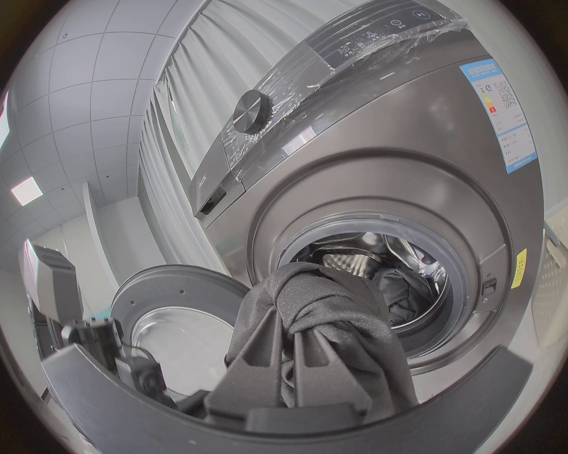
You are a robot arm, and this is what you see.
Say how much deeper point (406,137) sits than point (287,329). Roughly 3.9 centimetres farther from the camera.
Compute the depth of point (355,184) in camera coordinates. The depth is 15.8 centimetres.
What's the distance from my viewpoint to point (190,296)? About 26.3 centimetres.
